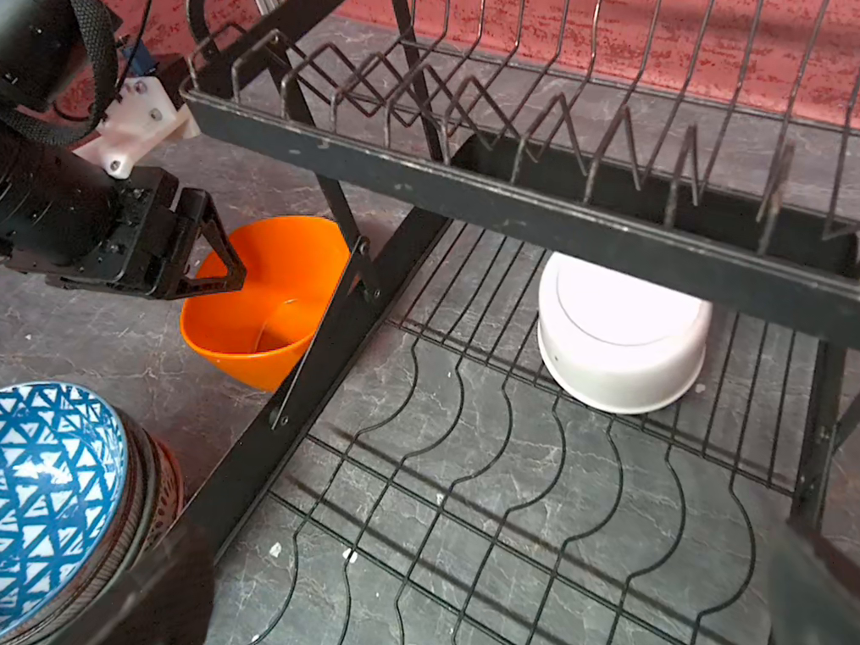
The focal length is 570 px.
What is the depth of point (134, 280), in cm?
31.4
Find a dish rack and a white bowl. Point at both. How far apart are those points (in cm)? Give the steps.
Dish rack: pixel (488, 556), depth ≈ 31.2 cm
White bowl: pixel (624, 330), depth ≈ 32.6 cm
Offset in the image plane ≈ 13.7 cm
Depth offset = 32.6 − 31.2 = 1.4 cm
Straight-line distance = √(offset in the image plane² + depth offset²) = √(13.7² + 1.4²) = 13.8 cm
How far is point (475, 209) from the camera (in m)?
0.17
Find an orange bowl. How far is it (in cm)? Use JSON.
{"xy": [251, 330], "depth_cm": 44.0}
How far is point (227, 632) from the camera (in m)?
0.32
